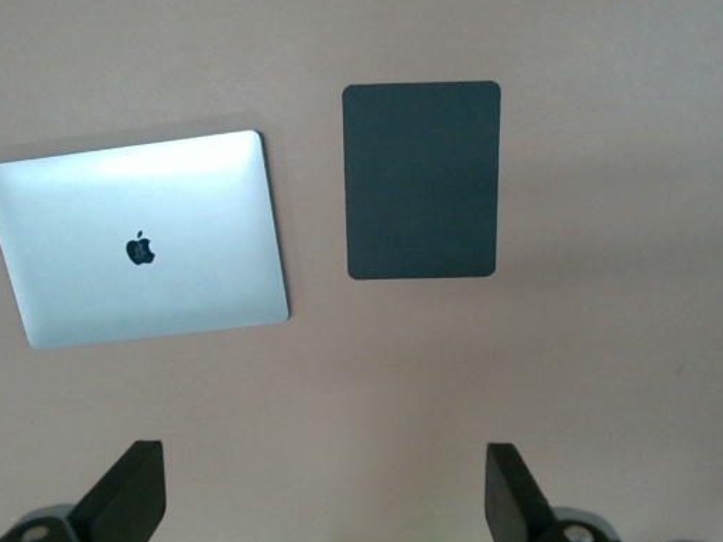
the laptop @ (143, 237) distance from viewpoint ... 595 mm
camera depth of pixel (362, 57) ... 557 mm
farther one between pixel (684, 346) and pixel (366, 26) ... pixel (684, 346)
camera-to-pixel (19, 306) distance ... 619 mm
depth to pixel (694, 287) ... 618 mm
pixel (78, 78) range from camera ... 562 mm
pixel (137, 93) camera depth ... 566 mm
